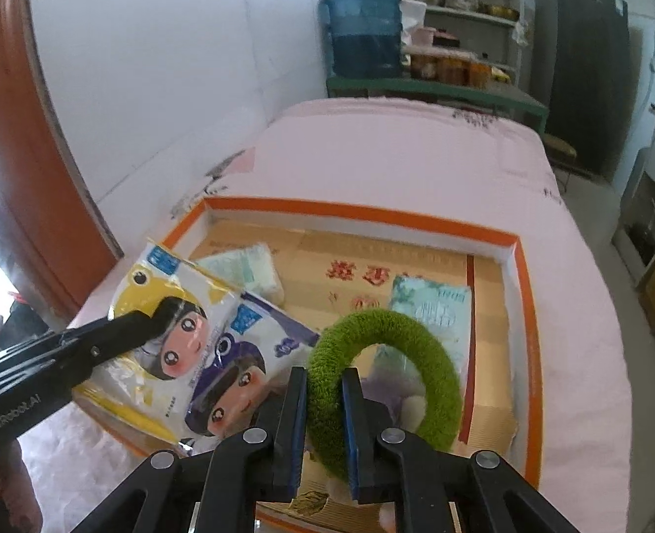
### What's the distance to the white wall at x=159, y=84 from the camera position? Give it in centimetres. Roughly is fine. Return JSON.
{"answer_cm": 31}

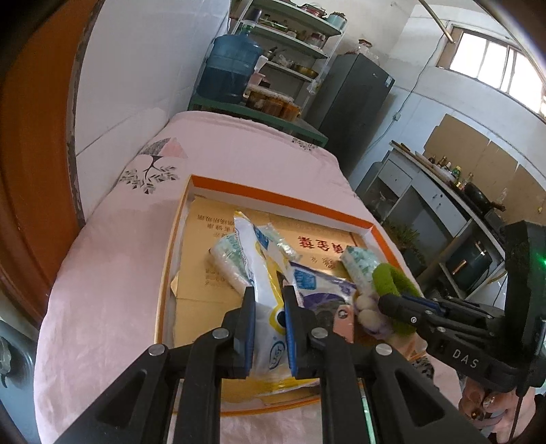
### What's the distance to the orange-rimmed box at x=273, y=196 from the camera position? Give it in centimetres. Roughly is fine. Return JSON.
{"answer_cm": 26}

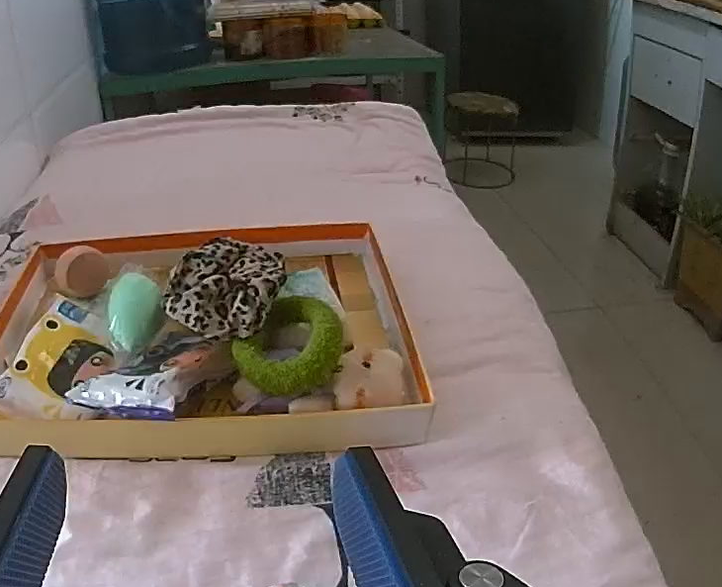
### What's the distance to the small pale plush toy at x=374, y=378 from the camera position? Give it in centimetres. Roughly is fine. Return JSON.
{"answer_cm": 37}

